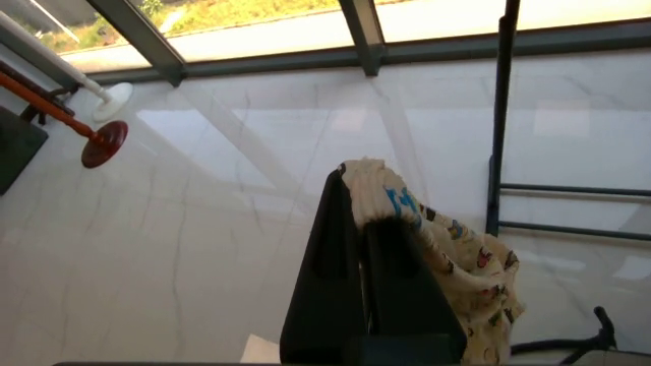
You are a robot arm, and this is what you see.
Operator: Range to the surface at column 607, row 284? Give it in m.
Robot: 0.519 metres
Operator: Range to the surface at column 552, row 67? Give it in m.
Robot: 0.736 metres
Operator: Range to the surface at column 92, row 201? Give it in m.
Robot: 1.140 metres
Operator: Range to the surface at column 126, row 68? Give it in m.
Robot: 1.479 metres
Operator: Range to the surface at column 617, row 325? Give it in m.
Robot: 0.495 metres
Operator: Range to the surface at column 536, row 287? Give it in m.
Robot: 0.552 metres
